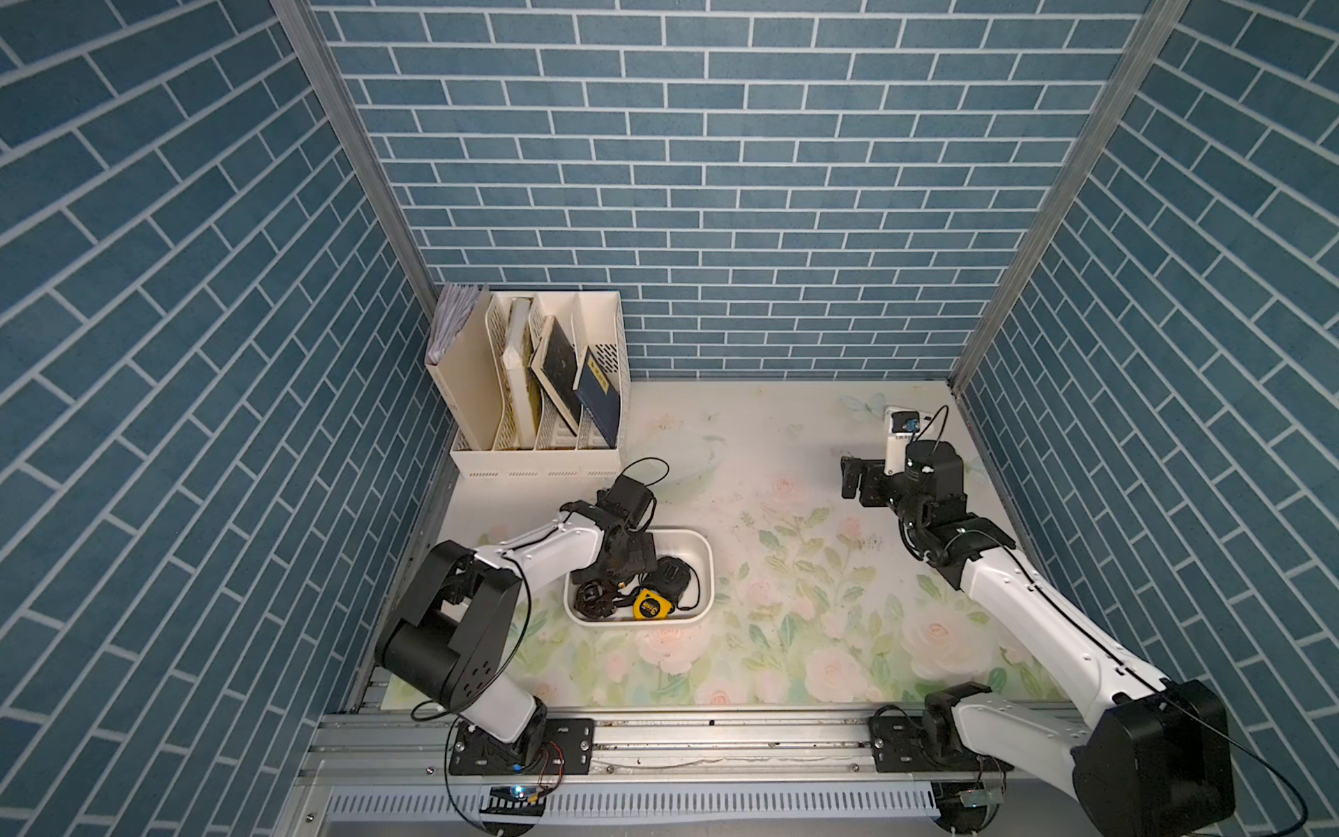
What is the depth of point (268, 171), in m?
0.68
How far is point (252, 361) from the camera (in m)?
0.65
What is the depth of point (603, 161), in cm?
87.7
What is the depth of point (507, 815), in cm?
71.8
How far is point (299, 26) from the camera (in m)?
0.71
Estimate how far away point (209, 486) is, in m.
0.59
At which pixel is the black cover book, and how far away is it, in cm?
(554, 366), 100.9 cm
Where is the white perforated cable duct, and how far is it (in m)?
(634, 802), 0.715 m
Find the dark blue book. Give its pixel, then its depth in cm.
(598, 394), 108.1 cm
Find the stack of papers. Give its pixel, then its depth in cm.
(457, 303), 94.4 cm
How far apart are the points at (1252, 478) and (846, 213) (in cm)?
68.7
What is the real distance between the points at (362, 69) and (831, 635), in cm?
115.4
